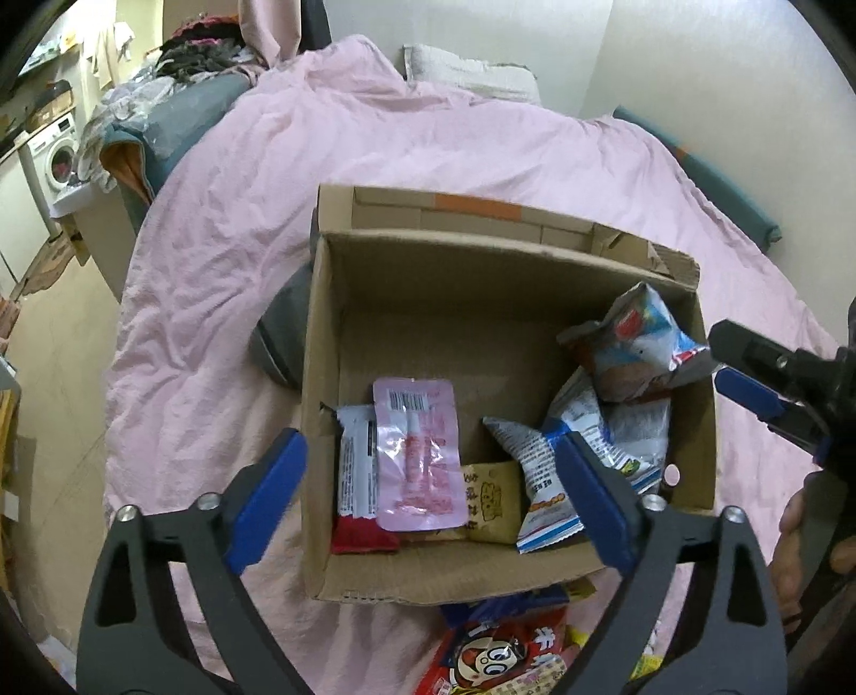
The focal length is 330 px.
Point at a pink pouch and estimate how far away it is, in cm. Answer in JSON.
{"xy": [420, 479], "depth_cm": 20.0}
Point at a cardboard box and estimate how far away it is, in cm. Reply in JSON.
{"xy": [471, 307], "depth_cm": 25.0}
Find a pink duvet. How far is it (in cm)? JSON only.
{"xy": [191, 411], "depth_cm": 22.2}
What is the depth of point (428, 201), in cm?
31.9
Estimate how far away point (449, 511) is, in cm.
19.4
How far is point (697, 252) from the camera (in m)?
0.542
